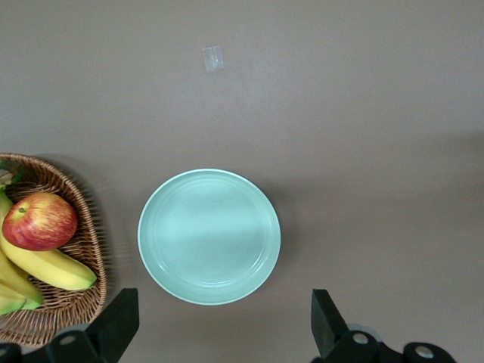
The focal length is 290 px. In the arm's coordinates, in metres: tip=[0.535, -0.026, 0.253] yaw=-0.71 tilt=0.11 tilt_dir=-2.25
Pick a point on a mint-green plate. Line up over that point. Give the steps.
Mint-green plate: at (209, 230)
Going straight down, the gripper lands at: (236, 193)
Error right in the image ≈ -0.041 m
Error up in the image ≈ -0.054 m
Image right, in the arm's axes = (cos(yaw), sin(yaw)) = (cos(-0.71), sin(-0.71)) = (0.758, -0.652)
Image up, in the arm's axes = (-sin(yaw), cos(yaw)) = (0.652, 0.758)
Move = error right * image right + error up * image up = -0.041 * (0.758, -0.652) + (-0.054) * (0.652, 0.758) = (-0.066, -0.014) m
Target = tip + move = (0.535, -0.026) + (-0.066, -0.014) = (0.469, -0.040) m
Length of the move = sqrt((-0.066)^2 + (-0.014)^2) = 0.067 m
Already lined up (within 0.02 m)? 0.067 >= 0.02, so no
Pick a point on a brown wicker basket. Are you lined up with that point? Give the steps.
Brown wicker basket: at (27, 328)
Going straight down, the gripper lands at: (236, 193)
Error right in the image ≈ -0.312 m
Error up in the image ≈ -0.193 m
Image right, in the arm's axes = (cos(yaw), sin(yaw)) = (cos(-0.71), sin(-0.71)) = (0.758, -0.652)
Image up, in the arm's axes = (-sin(yaw), cos(yaw)) = (0.652, 0.758)
Move = error right * image right + error up * image up = -0.312 * (0.758, -0.652) + (-0.193) * (0.652, 0.758) = (-0.362, 0.057) m
Target = tip + move = (0.535, -0.026) + (-0.362, 0.057) = (0.173, 0.031) m
Length of the move = sqrt((-0.362)^2 + 0.057^2) = 0.366 m
Lined up (within 0.02 m)? 0.366 >= 0.02, so no
